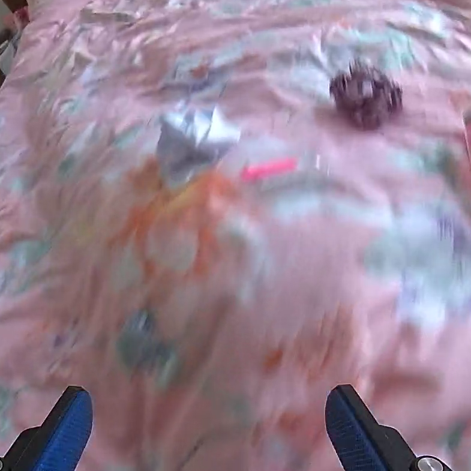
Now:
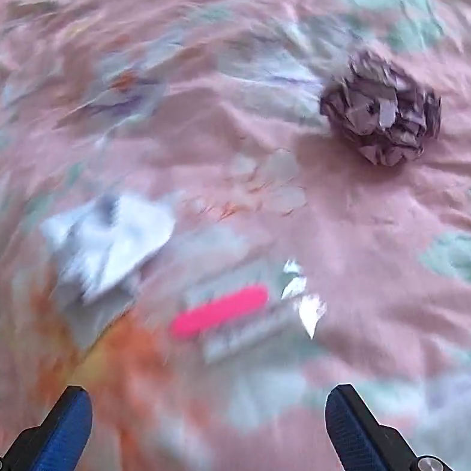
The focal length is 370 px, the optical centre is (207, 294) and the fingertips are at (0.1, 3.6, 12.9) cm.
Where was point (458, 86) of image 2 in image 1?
[419, 89]
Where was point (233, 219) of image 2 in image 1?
[276, 136]
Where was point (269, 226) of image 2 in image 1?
[298, 142]
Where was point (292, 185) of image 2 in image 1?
[312, 126]
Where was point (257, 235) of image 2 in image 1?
[291, 144]
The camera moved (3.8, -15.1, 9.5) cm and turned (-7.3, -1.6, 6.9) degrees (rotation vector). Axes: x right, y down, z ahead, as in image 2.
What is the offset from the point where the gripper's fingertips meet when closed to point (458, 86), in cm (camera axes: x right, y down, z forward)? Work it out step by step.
Same point in image 1: (419, 89)
Lens distortion: too large to triangulate
Depth ~ 18.4 cm
Right of the camera ~ 17.6 cm
Down from the camera ~ -14.6 cm
Offset = (right, down, depth) - fingertips = (17.6, -14.6, 18.4) - (0.1, 3.6, 12.9) = (17.5, -18.2, 5.5) cm
Is that point where the fingertips would close? no
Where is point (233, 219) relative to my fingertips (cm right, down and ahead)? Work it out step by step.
Same point in image 1: (276, 136)
Lens distortion: too large to triangulate
Depth ~ 19.9 cm
Right of the camera = (x - centre x) * depth / focal length = (233 - 207) * 19.9 / 370 = 1.4 cm
Down from the camera = (y - centre y) * depth / focal length = (219 - 294) * 19.9 / 370 = -4.0 cm
Offset = (right, down, depth) - fingertips = (1.4, -4.0, 19.9) - (0.1, 3.6, 12.9) = (1.3, -7.6, 7.0) cm
Is that point where the fingertips would close? no
